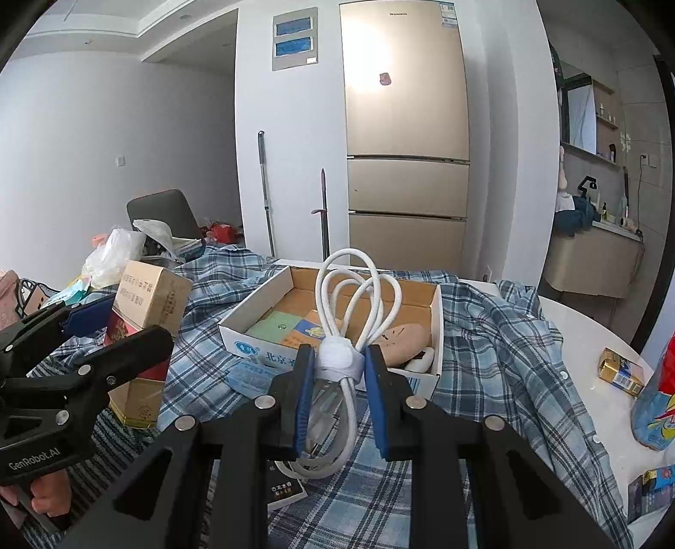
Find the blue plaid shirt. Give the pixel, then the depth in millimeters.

(509, 340), 240 mm

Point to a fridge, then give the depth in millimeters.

(405, 125), 938 mm

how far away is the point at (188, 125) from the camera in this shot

Around 2437 mm

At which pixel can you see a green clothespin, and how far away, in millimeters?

No green clothespin in view

